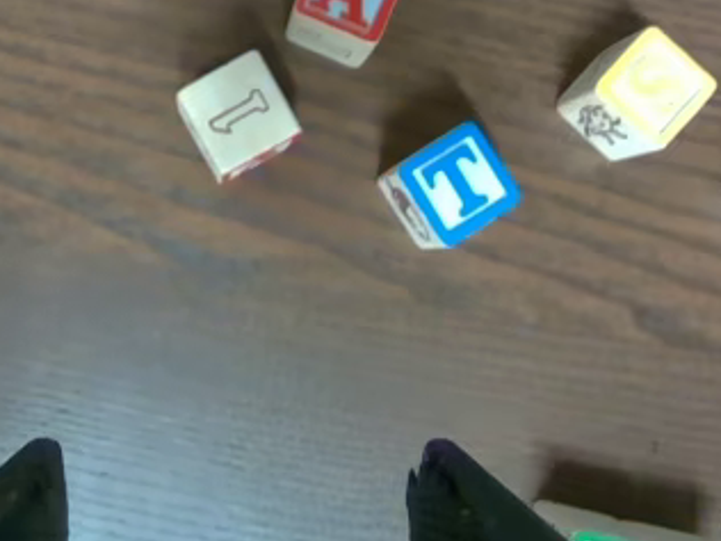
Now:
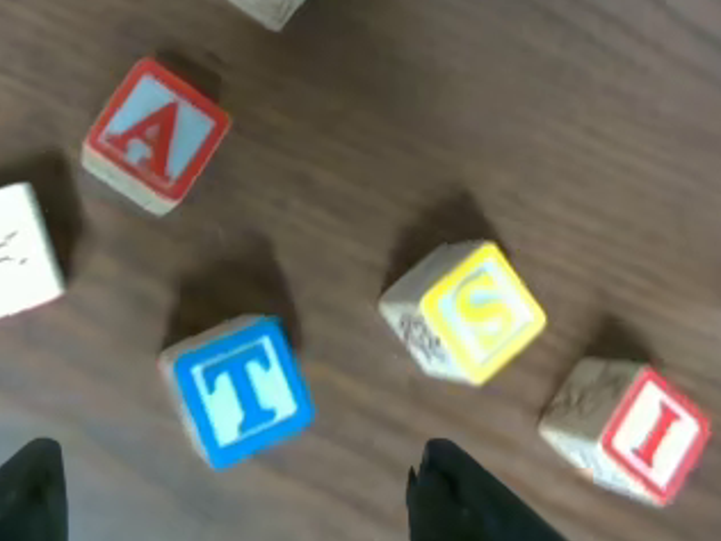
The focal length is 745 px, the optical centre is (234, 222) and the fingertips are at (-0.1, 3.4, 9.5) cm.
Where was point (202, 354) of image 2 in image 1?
[419, 160]
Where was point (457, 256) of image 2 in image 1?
[624, 46]
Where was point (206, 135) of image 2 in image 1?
out of view
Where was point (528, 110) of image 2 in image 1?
out of view
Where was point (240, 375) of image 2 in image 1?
[453, 170]
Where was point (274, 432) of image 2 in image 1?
[489, 213]
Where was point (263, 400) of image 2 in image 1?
[475, 188]
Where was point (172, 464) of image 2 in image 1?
[401, 266]
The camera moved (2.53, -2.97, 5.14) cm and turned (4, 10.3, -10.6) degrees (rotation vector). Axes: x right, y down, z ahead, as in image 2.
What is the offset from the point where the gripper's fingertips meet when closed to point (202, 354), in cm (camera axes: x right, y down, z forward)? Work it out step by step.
Match in image 1: (419, 160)
Lens distortion: small
Corrected for the turn = (419, 160) rotated by (-4, -10.3, 10.6) degrees = (285, 235)
Parallax in y = 235 - 354 = -119 px
Pixels from centre = 235 - 222 = 13 px
Depth = (focal length * move down - pixels from centre * move ahead) / parallax = (745 * (-2.97) - 13 * 5.14) / (-119) = (-2212.65 - 66.82) / (-119) = -2279.47 / (-119) = 19.2 cm
Right of the camera = (x - centre x) * depth / focal length = (202 - 234) * 19.2 / 745 = -0.8 cm
Down from the camera = (y - centre y) * depth / focal length = (354 - 222) * 19.2 / 745 = 3.4 cm
Offset = (right, down, depth) - fingertips = (-0.8, 3.4, 19.2) - (-0.1, 3.4, 9.5) = (-0.7, 0.0, 9.7) cm
If I closed now, would that point be between the fingertips? no
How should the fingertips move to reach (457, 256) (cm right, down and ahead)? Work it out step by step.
Match in image 1: (624, 46)
Lens distortion: small
Corrected for the turn = (624, 46) rotated by (-4, -10.3, 10.6) degrees = (482, 167)
Parallax in y = 167 - 256 = -89 px
Pixels from centre = 167 - 222 = -55 px
Depth = (focal length * move down - pixels from centre * move ahead) / parallax = (745 * (-2.97) - (-55) * 5.14) / (-89) = (-2212.65 - (-282.7)) / (-89) = -1929.95 / (-89) = 21.7 cm
Right of the camera = (x - centre x) * depth / focal length = (457 - 234) * 21.7 / 745 = 6.5 cm
Down from the camera = (y - centre y) * depth / focal length = (256 - 222) * 21.7 / 745 = 1.0 cm
Offset = (right, down, depth) - fingertips = (6.5, 1.0, 21.7) - (-0.1, 3.4, 9.5) = (6.6, -2.4, 12.2) cm
If I closed now, would that point be between the fingertips? no
